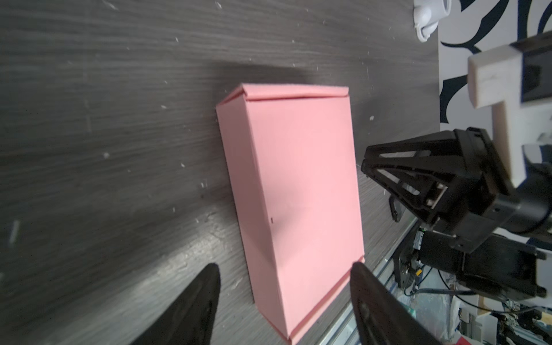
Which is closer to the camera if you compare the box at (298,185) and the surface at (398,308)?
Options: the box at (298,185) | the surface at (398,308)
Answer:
the surface at (398,308)
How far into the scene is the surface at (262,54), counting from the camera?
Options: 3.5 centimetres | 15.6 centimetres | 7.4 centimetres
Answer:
15.6 centimetres
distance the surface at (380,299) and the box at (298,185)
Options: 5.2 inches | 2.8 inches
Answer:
2.8 inches
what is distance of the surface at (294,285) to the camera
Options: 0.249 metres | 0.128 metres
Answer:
0.128 metres
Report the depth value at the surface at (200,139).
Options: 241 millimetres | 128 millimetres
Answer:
128 millimetres
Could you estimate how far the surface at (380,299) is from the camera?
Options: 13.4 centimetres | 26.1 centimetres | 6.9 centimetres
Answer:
6.9 centimetres
